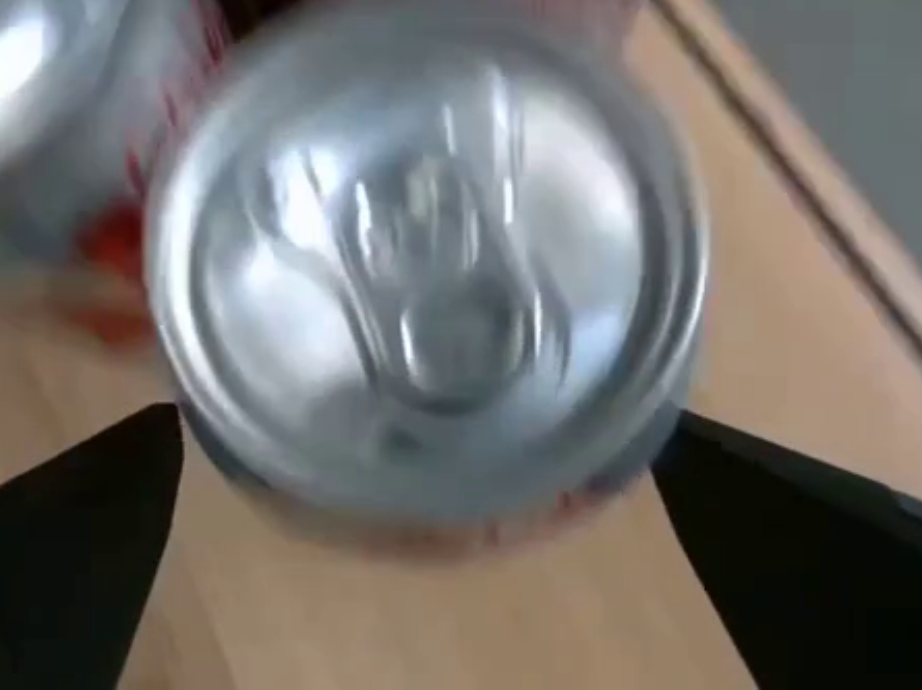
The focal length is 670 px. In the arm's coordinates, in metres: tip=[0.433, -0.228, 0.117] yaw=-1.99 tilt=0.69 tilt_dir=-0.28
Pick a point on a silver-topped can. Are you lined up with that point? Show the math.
Silver-topped can: at (423, 274)
Where the gripper would land if it went straight down: (433, 431)
Offset right in the picture: about 0.000 m
Offset up in the picture: about 0.010 m
Picture right, in the arm's axes = (cos(yaw), sin(yaw)) = (cos(-1.99), sin(-1.99)) = (-0.407, -0.913)
Picture up, in the arm's axes = (-sin(yaw), cos(yaw)) = (0.913, -0.407)
Move = offset right * picture right + offset up * picture up = 0.000 * (-0.407, -0.913) + 0.010 * (0.913, -0.407) = (0.009, -0.004) m
Target = tip + move = (0.433, -0.228) + (0.009, -0.004) = (0.442, -0.232) m
Distance to move = sqrt(0.009^2 + (-0.004)^2) = 0.010 m
Lined up (within 0.02 m)? 0.010 < 0.02, so yes
